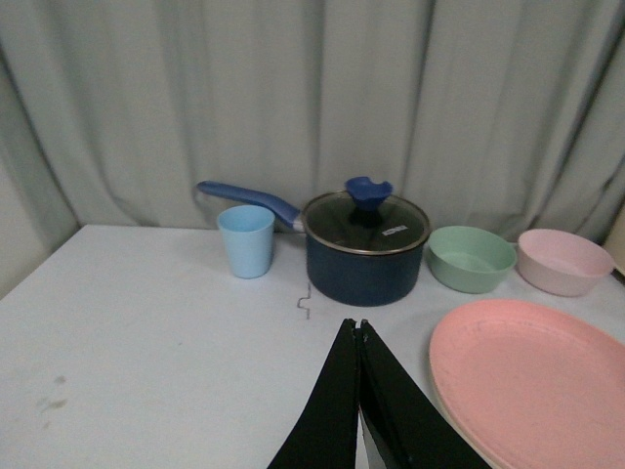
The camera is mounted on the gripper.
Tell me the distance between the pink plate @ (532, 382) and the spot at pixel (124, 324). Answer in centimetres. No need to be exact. Roughly 46 cm in a straight line.
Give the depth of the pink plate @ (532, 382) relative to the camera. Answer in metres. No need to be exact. The camera is 0.40 m from the pink plate @ (532, 382).
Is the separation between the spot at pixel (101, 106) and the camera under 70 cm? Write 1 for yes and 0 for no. 1
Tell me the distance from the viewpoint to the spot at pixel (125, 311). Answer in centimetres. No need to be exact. 49 cm or so.
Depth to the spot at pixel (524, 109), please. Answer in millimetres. Roughly 509 mm.
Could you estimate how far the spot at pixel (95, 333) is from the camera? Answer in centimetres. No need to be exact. I'd estimate 46 cm.
